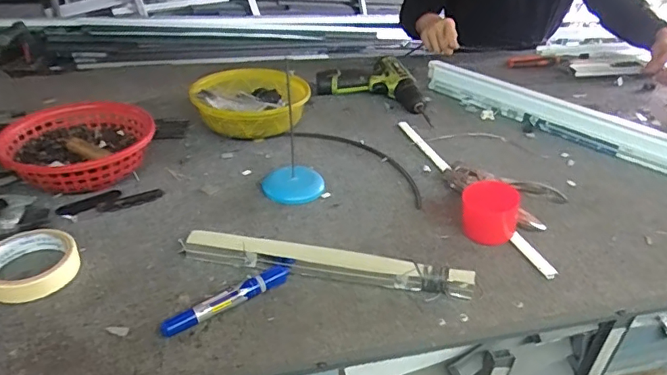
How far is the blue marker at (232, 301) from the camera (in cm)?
51.0
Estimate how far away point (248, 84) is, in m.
0.814
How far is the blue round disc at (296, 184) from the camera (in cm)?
70.0
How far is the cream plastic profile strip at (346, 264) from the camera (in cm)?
55.0
